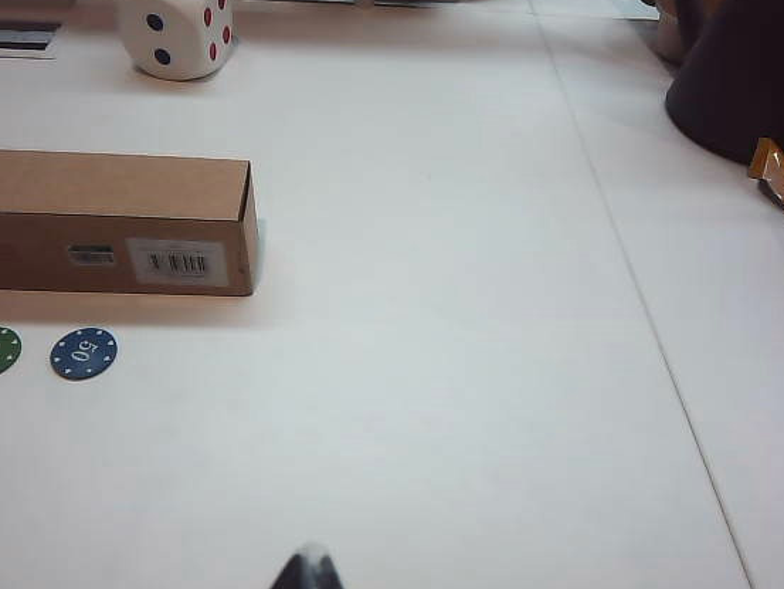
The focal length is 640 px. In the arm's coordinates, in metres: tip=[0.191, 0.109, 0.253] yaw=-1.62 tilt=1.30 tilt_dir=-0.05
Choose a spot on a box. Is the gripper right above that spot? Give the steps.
Box: pixel (2, 219)
Going straight down, the gripper lands: below the picture
Gap right in the picture ≈ -0.217 m
Gap up in the picture ≈ 0.261 m
Picture right, in the arm's axes = (cos(yaw), sin(yaw)) = (cos(-1.62), sin(-1.62)) = (-0.049, -0.999)
Picture up, in the arm's axes = (-sin(yaw), cos(yaw)) = (0.999, -0.049)
Move = gap right × picture right + gap up × picture up = -0.217 × (-0.049, -0.999) + 0.261 × (0.999, -0.049) = (0.271, 0.204) m
New position = tip + move = (0.191, 0.109) + (0.271, 0.204) = (0.462, 0.313) m
Distance to move = √(0.271² + 0.204²) = 0.339 m
Lined up (within 0.02 m)? 0.339 ≥ 0.02, so no
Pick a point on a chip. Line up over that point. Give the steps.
Chip: pixel (84, 354)
Going straight down, the gripper lands: below the picture
Gap right in the picture ≈ -0.169 m
Gap up in the picture ≈ 0.209 m
Picture right, in the arm's axes = (cos(yaw), sin(yaw)) = (cos(-1.62), sin(-1.62)) = (-0.049, -0.999)
Picture up, in the arm's axes = (-sin(yaw), cos(yaw)) = (0.999, -0.049)
Move = gap right × picture right + gap up × picture up = -0.169 × (-0.049, -0.999) + 0.209 × (0.999, -0.049) = (0.217, 0.159) m
New position = tip + move = (0.191, 0.109) + (0.217, 0.159) = (0.408, 0.268) m
Distance to move = √(0.217² + 0.159²) = 0.269 m
Lined up before the move (within 0.02 m)? 0.269 ≥ 0.02, so no
